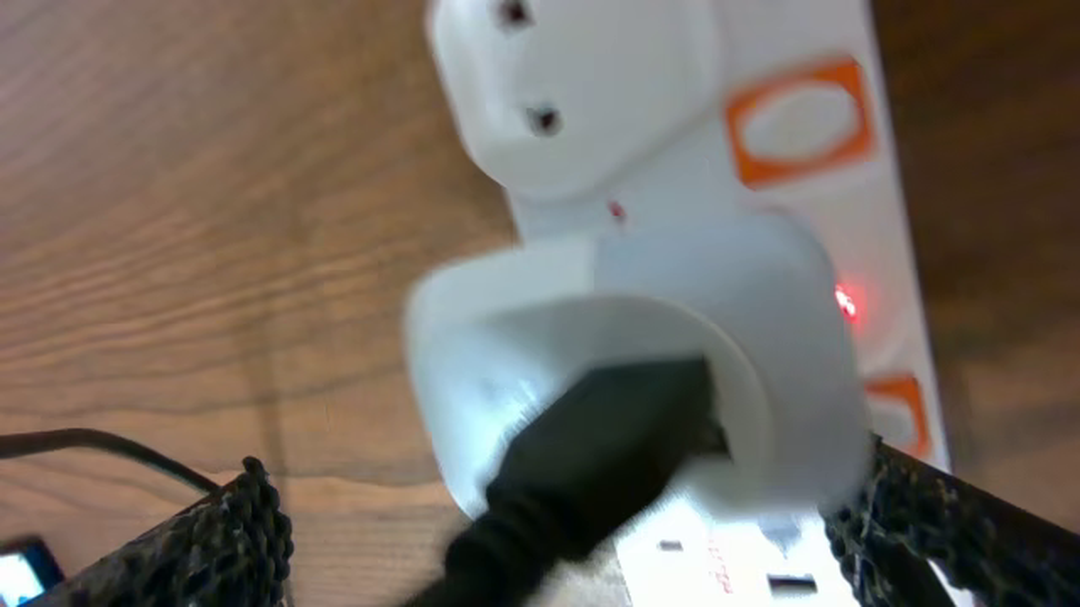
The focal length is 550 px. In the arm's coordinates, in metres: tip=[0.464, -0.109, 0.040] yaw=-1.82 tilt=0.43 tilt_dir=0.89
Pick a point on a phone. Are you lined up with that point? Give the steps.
Phone: at (31, 574)
Where the gripper would land: (611, 392)
Gap right in the image ≈ -0.327 m
Gap up in the image ≈ -0.169 m
Image right, in the arm's axes = (cos(yaw), sin(yaw)) = (cos(-1.82), sin(-1.82)) = (-0.247, -0.969)
Image up, in the arm's axes = (-sin(yaw), cos(yaw)) = (0.969, -0.247)
Move = gap right × image right + gap up × image up = -0.327 × (-0.247, -0.969) + (-0.169) × (0.969, -0.247) = (-0.083, 0.359) m
Target = tip + move = (0.464, -0.109) + (-0.083, 0.359) = (0.381, 0.250) m
Length of the move = √((-0.083)² + 0.359²) = 0.368 m
Lined up (within 0.02 m)? 0.368 ≥ 0.02, so no
